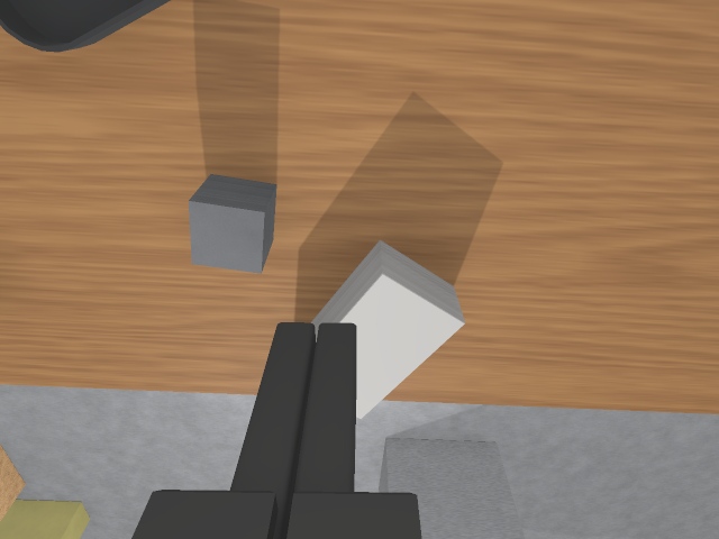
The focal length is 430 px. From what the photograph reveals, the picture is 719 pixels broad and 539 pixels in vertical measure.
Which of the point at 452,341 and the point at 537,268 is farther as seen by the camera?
the point at 452,341

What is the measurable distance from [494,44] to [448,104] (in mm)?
33

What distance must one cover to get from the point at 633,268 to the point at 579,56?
0.14 m

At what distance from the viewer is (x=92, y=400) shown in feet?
4.39

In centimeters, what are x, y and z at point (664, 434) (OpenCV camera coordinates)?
(100.2, 54.1, 141.5)

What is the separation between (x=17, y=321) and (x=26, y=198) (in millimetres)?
101

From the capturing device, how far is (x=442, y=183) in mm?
238

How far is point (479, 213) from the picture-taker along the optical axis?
248 mm

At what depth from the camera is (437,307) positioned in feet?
0.78

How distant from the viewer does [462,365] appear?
0.31 meters

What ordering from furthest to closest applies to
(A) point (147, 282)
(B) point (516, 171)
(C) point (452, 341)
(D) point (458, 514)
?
(D) point (458, 514) → (C) point (452, 341) → (A) point (147, 282) → (B) point (516, 171)

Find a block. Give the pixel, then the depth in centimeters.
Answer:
(392,319), 24.3 centimeters

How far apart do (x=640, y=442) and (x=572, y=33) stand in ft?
5.42

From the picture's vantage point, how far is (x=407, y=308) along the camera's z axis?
0.782ft

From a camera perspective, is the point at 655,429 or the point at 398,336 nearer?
the point at 398,336

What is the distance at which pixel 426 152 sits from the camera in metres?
0.23

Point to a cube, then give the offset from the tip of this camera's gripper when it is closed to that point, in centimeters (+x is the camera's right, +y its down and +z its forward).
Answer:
[231,224], offset (-5.1, -4.7, 8.5)

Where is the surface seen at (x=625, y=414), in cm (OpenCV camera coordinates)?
(84.2, 46.1, 136.4)

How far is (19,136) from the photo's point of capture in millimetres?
225
